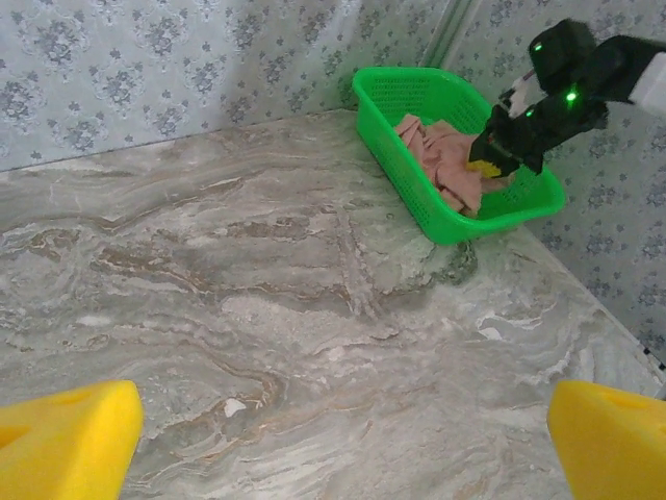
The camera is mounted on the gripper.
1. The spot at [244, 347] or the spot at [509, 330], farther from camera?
I think the spot at [509, 330].
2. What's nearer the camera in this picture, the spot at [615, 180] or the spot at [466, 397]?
The spot at [466, 397], it seems.
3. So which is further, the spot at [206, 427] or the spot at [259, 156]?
The spot at [259, 156], I'd say.
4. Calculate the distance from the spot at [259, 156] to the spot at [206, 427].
Estimated: 415 millimetres.
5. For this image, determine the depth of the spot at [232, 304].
That's 497 millimetres.
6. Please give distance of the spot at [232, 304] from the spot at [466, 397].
Straight line: 312 millimetres.
